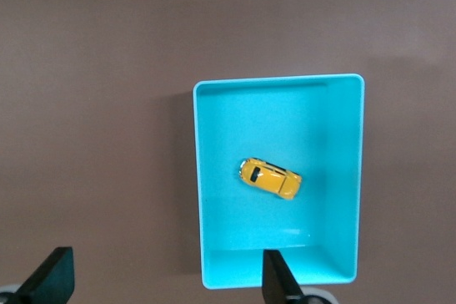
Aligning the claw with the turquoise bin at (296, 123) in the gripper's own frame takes 19.6 cm to the right and 4.1 cm up.
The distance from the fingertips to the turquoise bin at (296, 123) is 45.0 cm.
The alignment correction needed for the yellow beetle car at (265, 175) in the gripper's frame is 13.5 cm to the right and 4.3 cm down.
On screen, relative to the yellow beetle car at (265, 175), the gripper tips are lower.
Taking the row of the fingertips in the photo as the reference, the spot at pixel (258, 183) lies above it.
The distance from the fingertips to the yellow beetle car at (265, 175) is 39.2 cm.
